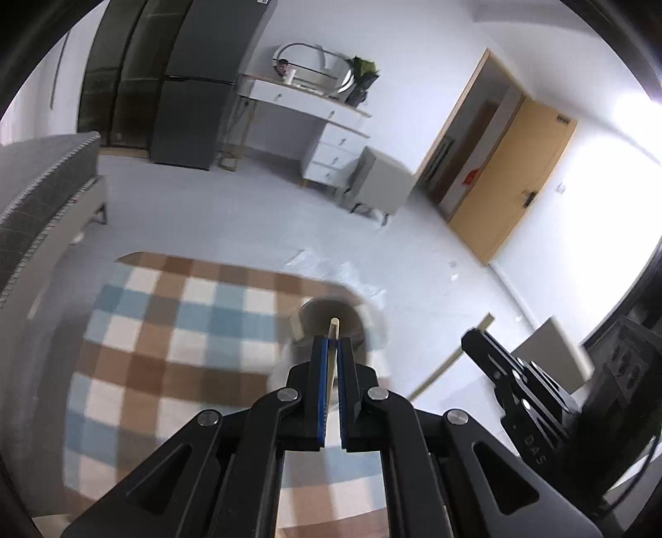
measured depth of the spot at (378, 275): 141.6 centimeters.
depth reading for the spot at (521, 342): 164.4 centimeters.
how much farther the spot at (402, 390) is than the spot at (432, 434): 85.3 centimeters.
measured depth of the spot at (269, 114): 174.8 centimeters.
